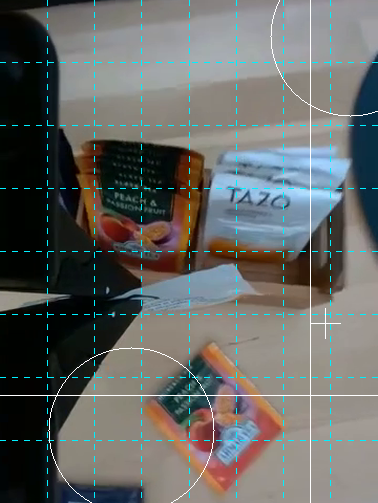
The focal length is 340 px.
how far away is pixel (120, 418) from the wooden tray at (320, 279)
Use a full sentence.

The distance from the wooden tray at (320, 279) to pixel (120, 418) is 0.160 meters.

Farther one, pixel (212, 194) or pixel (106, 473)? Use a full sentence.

Between pixel (212, 194) and pixel (106, 473), the object deeper in the scene is pixel (106, 473).

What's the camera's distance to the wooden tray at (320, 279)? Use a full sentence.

The distance between the camera and the wooden tray at (320, 279) comes out to 0.204 meters.

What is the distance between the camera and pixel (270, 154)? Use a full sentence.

From the lens, pixel (270, 154) is about 0.180 meters away.

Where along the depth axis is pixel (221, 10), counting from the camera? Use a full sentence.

Along the camera's viewing axis, pixel (221, 10) is 0.310 meters out.

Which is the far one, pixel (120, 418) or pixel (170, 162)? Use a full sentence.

Of pixel (120, 418) and pixel (170, 162), the more remote from the camera is pixel (120, 418).

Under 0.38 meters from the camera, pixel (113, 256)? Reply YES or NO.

YES

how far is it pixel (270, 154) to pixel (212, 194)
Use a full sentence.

Measured point to point, pixel (270, 154) and pixel (212, 194) are 0.036 meters apart.

